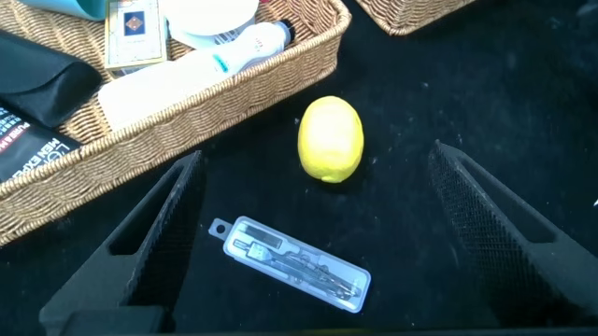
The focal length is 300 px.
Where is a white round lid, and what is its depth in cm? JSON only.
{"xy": [206, 18], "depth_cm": 31.3}
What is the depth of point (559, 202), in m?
0.303
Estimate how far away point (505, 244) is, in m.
0.078
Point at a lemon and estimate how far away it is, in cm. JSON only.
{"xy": [331, 130], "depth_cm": 25.8}
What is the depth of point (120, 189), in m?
0.285
